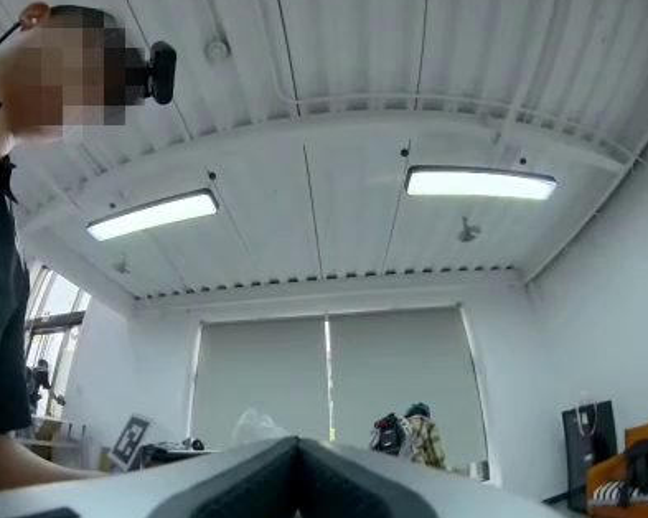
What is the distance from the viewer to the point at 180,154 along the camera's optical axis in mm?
1535

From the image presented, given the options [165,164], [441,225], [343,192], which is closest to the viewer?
[165,164]

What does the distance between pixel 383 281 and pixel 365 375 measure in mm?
1176

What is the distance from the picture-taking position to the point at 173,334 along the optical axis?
3.009 m

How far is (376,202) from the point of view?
219.5 cm

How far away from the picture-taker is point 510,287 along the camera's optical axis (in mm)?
3057

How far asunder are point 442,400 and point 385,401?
2.251 ft

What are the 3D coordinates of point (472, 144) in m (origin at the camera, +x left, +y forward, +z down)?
(-1.094, 1.732, -0.892)

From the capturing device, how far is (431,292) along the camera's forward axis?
3134 mm

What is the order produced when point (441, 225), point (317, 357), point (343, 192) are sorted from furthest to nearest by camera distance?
1. point (317, 357)
2. point (441, 225)
3. point (343, 192)

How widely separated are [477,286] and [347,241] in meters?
1.866

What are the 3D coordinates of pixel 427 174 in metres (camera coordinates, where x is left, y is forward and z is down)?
(-0.634, 1.512, -0.538)

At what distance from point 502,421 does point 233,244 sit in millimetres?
3536

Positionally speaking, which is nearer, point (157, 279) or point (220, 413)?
point (220, 413)

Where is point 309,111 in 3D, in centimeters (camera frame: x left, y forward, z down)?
(8.3, 155.7, -95.2)

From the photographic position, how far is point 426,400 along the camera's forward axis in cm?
242.9

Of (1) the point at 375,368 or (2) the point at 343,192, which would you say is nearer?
(2) the point at 343,192

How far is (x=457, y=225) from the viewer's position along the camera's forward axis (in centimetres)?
243.2

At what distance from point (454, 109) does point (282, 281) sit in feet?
8.123

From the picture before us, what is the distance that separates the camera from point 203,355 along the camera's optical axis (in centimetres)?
292.6

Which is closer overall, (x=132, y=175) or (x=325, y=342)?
(x=132, y=175)

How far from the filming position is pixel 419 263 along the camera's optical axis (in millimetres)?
2946

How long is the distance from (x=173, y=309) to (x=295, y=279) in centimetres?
182.6
